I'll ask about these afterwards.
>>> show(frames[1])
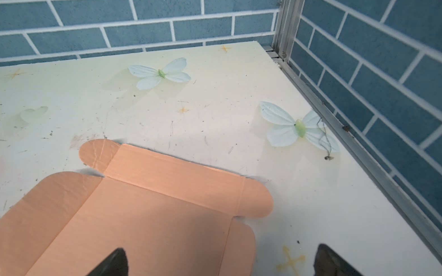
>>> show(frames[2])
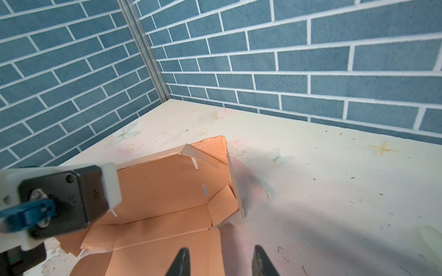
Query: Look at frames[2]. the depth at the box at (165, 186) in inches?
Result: 10 inches
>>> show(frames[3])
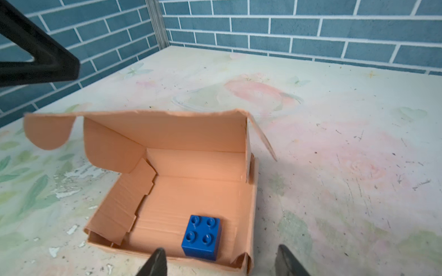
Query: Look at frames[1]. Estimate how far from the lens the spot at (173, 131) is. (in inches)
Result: 10 inches
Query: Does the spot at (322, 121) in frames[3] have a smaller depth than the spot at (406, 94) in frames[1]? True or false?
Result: false
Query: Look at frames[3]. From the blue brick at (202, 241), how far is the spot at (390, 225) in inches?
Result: 7 inches
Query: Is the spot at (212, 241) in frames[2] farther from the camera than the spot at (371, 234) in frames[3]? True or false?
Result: true
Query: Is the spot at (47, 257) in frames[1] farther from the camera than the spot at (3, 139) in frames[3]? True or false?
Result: false
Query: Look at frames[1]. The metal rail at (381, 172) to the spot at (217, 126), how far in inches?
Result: 9 inches
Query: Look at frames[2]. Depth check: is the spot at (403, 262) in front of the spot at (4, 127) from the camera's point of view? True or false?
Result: true
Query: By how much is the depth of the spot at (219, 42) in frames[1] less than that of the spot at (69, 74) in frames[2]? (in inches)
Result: 5 inches
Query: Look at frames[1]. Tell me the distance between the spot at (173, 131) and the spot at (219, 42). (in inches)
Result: 11 inches
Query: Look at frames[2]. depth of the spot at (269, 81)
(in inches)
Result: 16 inches
